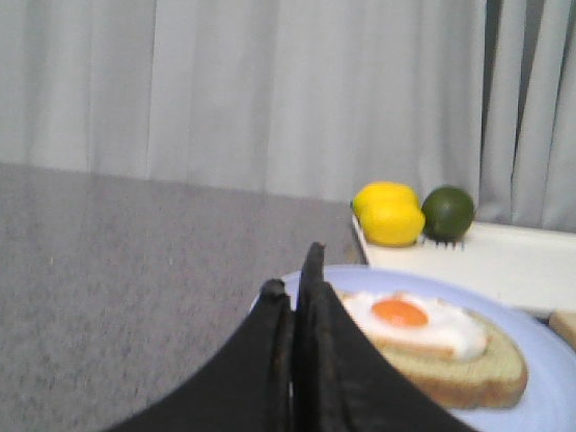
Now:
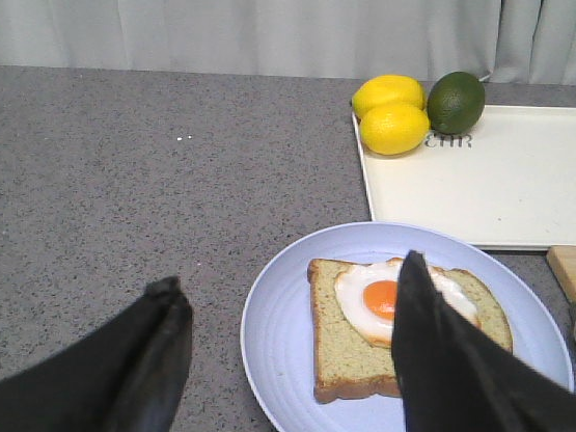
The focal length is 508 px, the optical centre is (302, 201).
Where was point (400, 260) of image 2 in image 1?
[405, 294]
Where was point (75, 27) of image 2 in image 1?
[107, 137]
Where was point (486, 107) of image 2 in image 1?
[474, 224]
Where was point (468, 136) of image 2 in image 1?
[461, 242]
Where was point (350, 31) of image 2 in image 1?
[350, 160]
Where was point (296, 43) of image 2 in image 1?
[301, 166]
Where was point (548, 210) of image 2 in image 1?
[545, 293]
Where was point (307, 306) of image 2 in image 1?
hidden
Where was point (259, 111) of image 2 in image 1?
[265, 212]
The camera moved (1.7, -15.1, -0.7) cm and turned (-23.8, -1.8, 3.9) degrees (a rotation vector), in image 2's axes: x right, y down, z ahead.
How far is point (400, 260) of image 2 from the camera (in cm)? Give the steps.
Match in image 1: (405, 294)
Lens distortion: small
Without the rotation = (405, 294) rotated by (23.8, 1.8, -3.9) degrees = (422, 72)
Disparity in y = 72 − 260 = -188 px
Pixels from centre = 72 − 201 = -129 px
Depth = (focal length × move down − pixels from centre × move ahead) ÷ disparity = (508 × (-15.1) − (-129) × (-0.7)) ÷ (-188) = (-7670.8 − 90.3) ÷ (-188) = -7761.1 ÷ (-188) = 41.3 cm
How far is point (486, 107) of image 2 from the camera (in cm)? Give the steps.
Match in image 1: (474, 224)
Lens distortion: small
Without the rotation = (474, 224) rotated by (23.8, 1.8, -3.9) degrees = (500, -11)
Disparity in y = -11 − 107 = -118 px
Pixels from centre = -11 − 201 = -212 px
Depth = (focal length × move down − pixels from centre × move ahead) ÷ disparity = (508 × (-15.1) − (-212) × (-0.7)) ÷ (-118) = (-7670.8 − 148.4) ÷ (-118) = -7819.2 ÷ (-118) = 66.3 cm
